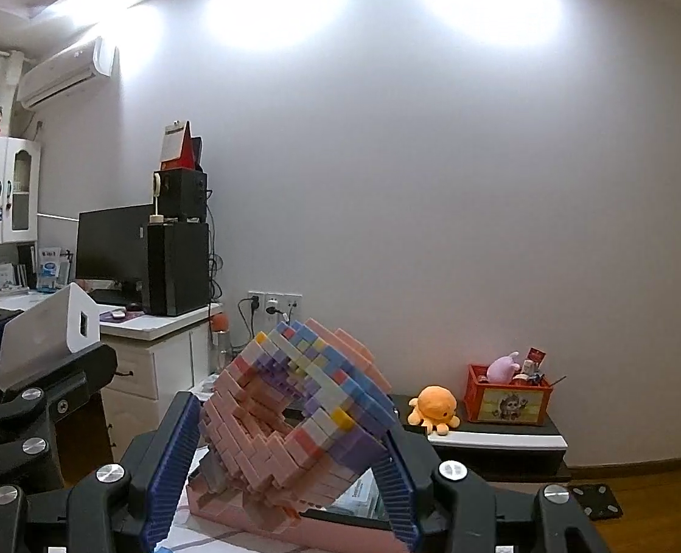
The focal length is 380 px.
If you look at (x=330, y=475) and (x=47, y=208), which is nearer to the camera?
(x=330, y=475)

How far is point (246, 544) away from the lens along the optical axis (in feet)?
1.07

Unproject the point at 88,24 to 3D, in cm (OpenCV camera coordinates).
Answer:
(-155.2, -175.8, 165.3)

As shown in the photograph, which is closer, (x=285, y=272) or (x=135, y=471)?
(x=135, y=471)

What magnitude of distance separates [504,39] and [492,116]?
1.359 ft

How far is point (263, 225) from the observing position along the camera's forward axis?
5.143 feet

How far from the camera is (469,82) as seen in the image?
4.480ft

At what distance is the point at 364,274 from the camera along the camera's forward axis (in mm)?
1512

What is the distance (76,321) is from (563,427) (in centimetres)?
184.2

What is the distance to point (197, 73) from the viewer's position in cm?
155.9

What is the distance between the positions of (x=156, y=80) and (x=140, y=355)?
142.6cm

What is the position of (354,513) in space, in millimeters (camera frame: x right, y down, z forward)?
(26, 270, 373)

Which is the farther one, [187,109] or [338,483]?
[187,109]

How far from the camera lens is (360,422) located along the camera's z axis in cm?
7.9

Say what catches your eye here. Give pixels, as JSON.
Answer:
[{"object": "pastel brick model", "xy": [304, 413]}]

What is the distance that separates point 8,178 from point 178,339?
1690 mm

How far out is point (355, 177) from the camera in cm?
148.5

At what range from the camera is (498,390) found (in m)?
1.24
